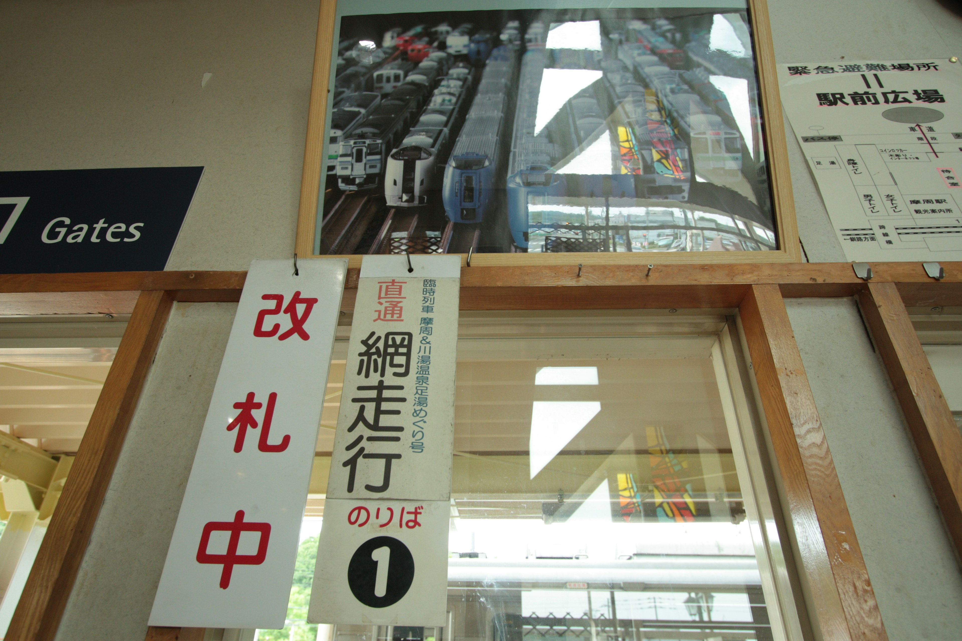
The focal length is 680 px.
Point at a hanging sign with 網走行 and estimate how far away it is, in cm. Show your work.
Location: (391, 452)
Opposite edges: (374, 622), (412, 261)
Apparent span = sqrt((412 - 374)**2 + (622 - 261)**2) = 363 px
True span ~ 54.7 cm
Distance from the camera = focal length * true span / apparent span = 680 * 54.7 / 363 = 102.5 cm
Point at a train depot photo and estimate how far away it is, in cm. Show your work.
Location: (546, 133)
Opposite edges: (326, 140), (761, 129)
Apparent span = sqrt((761 - 326)**2 + (140 - 129)**2) = 435 px
True span ~ 88.3 cm
Distance from the camera = focal length * true span / apparent span = 680 * 88.3 / 435 = 138.0 cm
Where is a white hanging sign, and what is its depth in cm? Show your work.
Location: (256, 455)
Opposite edges: (210, 625), (305, 261)
Apparent span = sqrt((305 - 210)**2 + (625 - 261)**2) = 376 px
True span ~ 57.5 cm
Distance from the camera = focal length * true span / apparent span = 680 * 57.5 / 376 = 104.0 cm
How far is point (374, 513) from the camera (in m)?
0.989
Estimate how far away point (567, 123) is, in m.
1.394
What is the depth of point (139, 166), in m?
1.427
